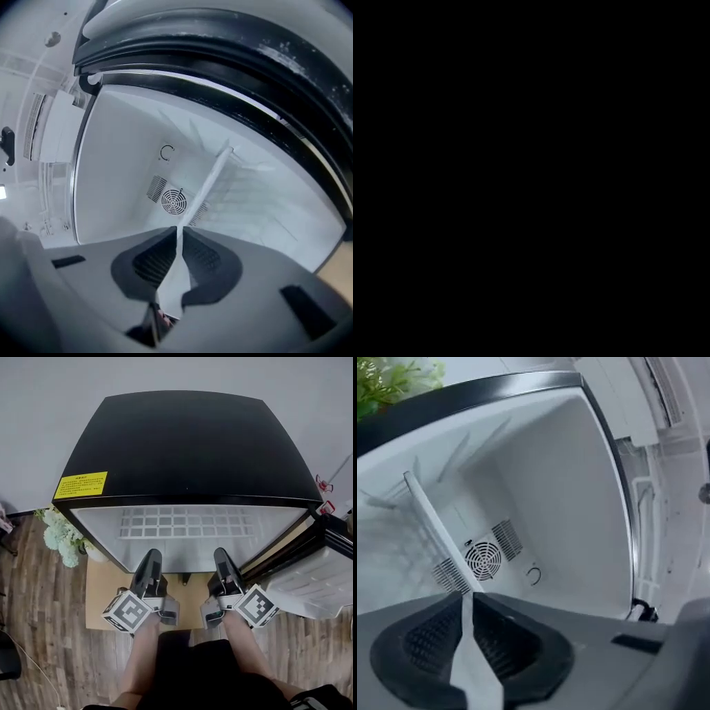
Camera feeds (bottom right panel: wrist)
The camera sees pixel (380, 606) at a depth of 7.1 inches.
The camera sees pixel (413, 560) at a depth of 8.5 inches.
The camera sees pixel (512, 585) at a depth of 14.1 inches.
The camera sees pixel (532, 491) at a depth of 10.7 inches.
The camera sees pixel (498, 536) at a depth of 12.5 inches.
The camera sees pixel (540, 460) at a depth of 8.8 inches.
